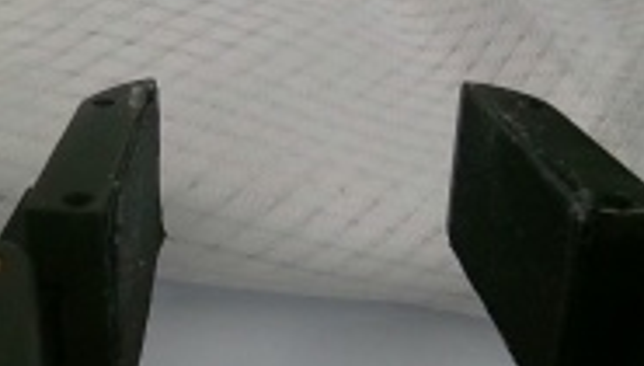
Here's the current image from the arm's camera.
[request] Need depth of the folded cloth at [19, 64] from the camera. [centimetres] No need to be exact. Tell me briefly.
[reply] Estimated at 15 centimeters.
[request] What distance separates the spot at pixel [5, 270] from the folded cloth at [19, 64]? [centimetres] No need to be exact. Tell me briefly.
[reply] I'd say 10 centimeters.
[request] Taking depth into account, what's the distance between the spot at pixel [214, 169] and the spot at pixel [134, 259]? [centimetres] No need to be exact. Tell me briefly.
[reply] My estimate is 8 centimeters.
